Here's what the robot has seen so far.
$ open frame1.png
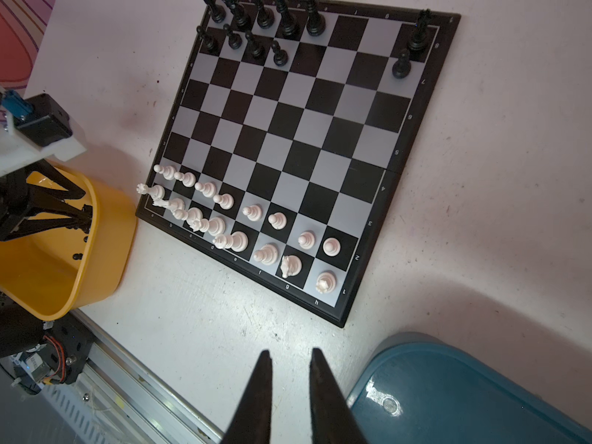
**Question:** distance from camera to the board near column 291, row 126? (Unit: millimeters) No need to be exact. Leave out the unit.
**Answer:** 260

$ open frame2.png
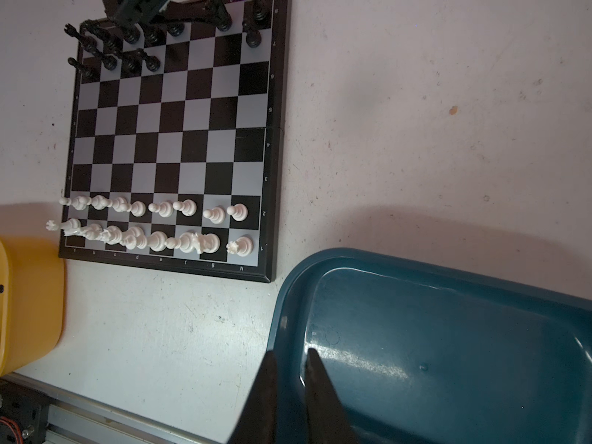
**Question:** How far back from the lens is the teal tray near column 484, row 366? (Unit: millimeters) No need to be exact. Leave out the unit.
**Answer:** 206

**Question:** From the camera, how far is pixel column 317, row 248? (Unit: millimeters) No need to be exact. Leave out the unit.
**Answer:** 245

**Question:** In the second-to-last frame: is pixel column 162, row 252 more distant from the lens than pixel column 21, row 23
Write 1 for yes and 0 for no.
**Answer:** 0

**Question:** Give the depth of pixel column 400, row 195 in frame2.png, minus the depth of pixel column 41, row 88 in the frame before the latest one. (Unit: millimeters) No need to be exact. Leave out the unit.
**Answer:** -185

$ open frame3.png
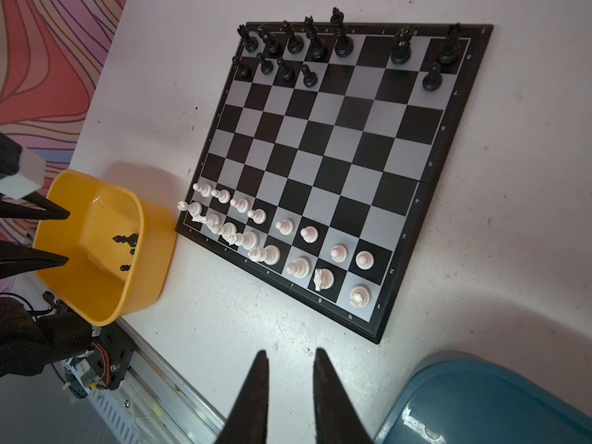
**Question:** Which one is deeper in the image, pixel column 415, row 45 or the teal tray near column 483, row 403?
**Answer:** pixel column 415, row 45

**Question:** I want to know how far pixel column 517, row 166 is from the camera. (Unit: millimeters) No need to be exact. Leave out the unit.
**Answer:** 218

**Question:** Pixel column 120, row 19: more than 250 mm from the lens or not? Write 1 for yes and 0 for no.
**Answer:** 1

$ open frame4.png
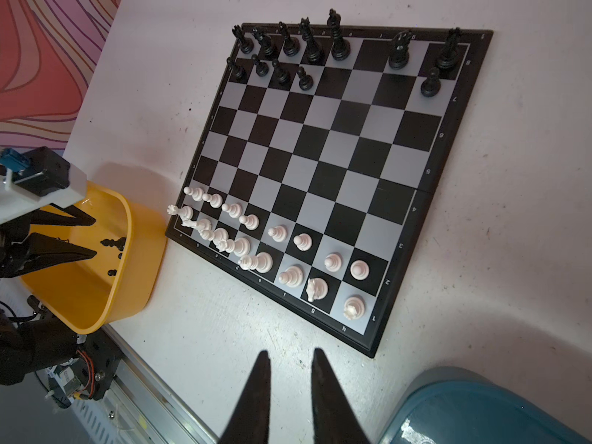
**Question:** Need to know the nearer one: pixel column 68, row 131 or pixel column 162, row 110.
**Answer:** pixel column 162, row 110

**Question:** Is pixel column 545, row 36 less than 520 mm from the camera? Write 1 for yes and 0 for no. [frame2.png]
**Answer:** 1

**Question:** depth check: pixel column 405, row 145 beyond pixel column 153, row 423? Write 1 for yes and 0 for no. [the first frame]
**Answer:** 0

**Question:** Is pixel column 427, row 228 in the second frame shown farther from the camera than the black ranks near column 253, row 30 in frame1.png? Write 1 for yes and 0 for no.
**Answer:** 0

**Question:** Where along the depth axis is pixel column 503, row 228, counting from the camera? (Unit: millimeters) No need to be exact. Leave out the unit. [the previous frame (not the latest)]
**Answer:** 216

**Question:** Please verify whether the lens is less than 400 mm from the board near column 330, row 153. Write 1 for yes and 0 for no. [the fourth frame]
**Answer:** 1

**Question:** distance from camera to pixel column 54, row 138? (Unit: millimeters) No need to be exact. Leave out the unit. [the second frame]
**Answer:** 335

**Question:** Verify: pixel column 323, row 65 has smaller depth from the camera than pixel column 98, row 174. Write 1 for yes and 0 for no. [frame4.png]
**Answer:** 1

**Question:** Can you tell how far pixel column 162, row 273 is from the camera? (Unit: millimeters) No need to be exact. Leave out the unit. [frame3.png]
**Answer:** 340

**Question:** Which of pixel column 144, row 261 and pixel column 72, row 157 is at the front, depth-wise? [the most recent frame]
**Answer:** pixel column 144, row 261

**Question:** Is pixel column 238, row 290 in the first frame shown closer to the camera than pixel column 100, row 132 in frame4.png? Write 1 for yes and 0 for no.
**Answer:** 1

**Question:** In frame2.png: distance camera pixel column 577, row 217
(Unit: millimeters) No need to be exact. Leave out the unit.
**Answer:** 202

